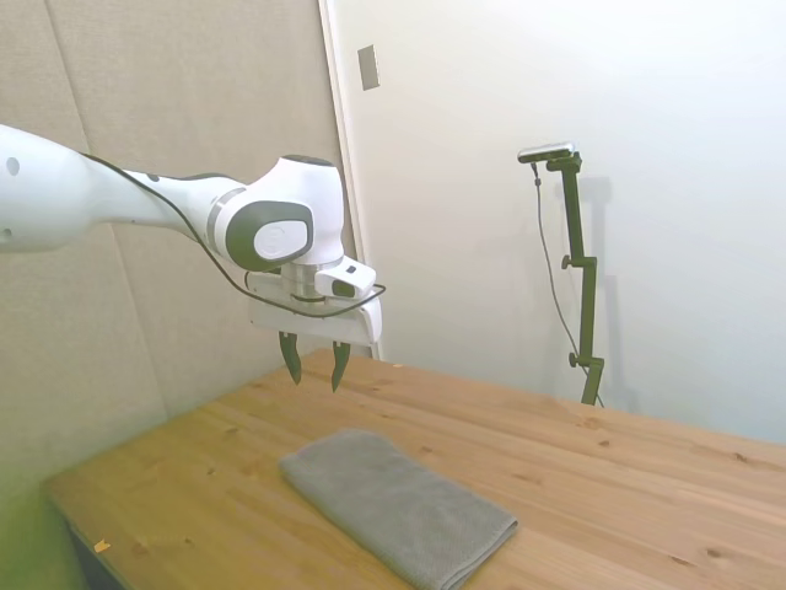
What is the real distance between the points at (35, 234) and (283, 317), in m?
0.35
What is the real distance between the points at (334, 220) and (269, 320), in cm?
19.5
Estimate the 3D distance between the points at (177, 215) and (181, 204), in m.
0.01
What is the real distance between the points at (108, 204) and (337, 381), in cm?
39.0
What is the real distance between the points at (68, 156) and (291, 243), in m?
0.23
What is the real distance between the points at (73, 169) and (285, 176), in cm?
22.2
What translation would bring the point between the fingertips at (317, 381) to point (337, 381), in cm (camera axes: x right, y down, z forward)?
3.4, -0.4, -2.4
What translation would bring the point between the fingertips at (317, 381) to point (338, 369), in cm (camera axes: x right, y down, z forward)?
3.7, -2.5, -3.4
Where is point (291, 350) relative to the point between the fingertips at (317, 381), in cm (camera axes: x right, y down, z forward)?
-3.5, -5.2, -2.7
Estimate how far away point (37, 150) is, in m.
0.40
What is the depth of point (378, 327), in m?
0.69
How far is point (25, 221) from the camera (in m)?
0.39
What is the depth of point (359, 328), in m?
0.69
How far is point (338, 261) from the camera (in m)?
0.66
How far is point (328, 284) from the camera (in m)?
0.65
